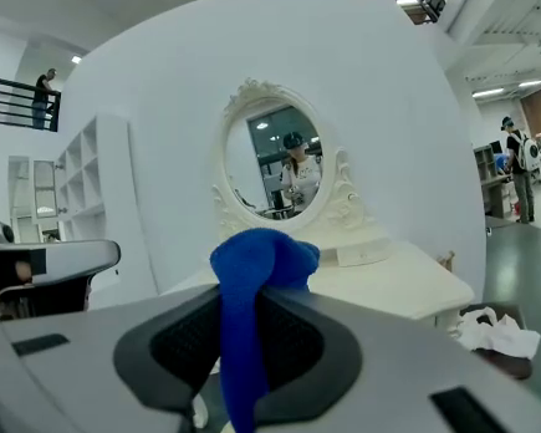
Can you measure the spot at pixel (352, 137) to the spot at pixel (118, 131)?
a: 144.7 cm
b: 72.2 cm
a
In this picture, how far from the camera is the spot at pixel (162, 238)?
a: 227.1 cm
b: 106.6 cm
b
Find the depth of the spot at pixel (118, 131).
a: 147.5 cm
b: 63.8 cm
c: 97.0 cm
c
Roughly how far is the spot at pixel (136, 32) from the spot at pixel (175, 115) in the actual scene?
a: 116.9 cm
b: 62.8 cm
a
